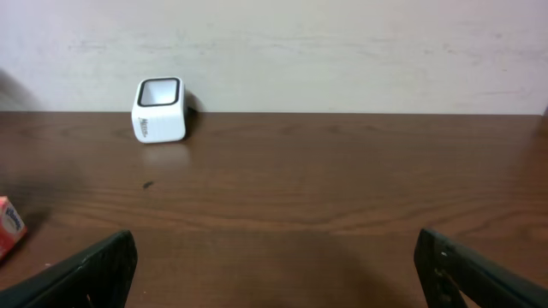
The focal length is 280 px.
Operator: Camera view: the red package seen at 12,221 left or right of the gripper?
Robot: Left.
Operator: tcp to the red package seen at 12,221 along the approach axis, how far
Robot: 0.169 m in the pointing direction.
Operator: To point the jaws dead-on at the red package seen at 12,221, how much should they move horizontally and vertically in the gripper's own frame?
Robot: It's 0.284 m to the left and 0.122 m down in the gripper's frame.
